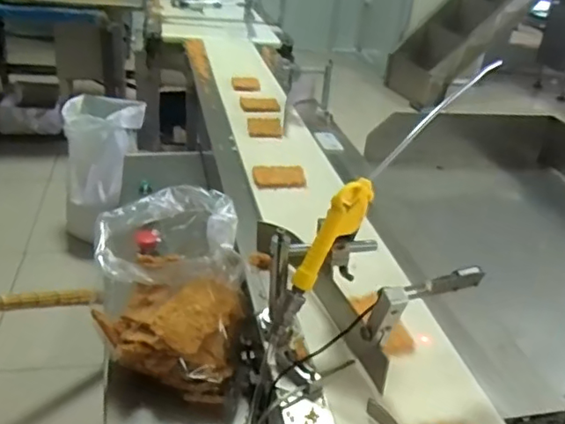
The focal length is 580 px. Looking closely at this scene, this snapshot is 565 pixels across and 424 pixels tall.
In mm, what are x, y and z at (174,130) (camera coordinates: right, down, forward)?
(-426, -321, 2297)

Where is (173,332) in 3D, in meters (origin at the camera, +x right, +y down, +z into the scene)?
(-0.126, 0.139, 0.666)

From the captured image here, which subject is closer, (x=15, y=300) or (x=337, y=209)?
(x=337, y=209)

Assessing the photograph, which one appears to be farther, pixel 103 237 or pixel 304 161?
pixel 304 161

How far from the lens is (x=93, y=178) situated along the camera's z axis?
1.854 meters

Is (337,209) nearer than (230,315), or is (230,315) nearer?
(337,209)

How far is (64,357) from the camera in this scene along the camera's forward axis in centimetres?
143.4

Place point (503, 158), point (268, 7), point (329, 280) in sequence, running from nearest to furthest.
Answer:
point (329, 280), point (503, 158), point (268, 7)

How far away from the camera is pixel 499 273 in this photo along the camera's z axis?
80.3 centimetres

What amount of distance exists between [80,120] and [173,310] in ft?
4.454

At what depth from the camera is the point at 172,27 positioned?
77.67 inches

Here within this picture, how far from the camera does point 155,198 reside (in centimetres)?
74.2

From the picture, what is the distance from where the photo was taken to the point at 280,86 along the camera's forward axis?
1435 millimetres

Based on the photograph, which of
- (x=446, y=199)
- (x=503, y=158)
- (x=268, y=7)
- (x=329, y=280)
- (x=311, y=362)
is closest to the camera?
(x=311, y=362)

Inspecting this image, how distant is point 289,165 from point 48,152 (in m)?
1.947

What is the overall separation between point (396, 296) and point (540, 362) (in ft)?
0.799

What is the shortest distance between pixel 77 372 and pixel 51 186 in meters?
1.095

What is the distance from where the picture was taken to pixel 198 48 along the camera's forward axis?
5.682 feet

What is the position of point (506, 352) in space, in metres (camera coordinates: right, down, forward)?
(0.255, 0.160, 0.650)

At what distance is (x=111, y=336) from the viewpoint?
0.706 m

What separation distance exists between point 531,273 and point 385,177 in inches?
12.40

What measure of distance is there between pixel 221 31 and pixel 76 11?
73.1cm

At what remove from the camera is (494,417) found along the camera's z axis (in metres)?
0.557
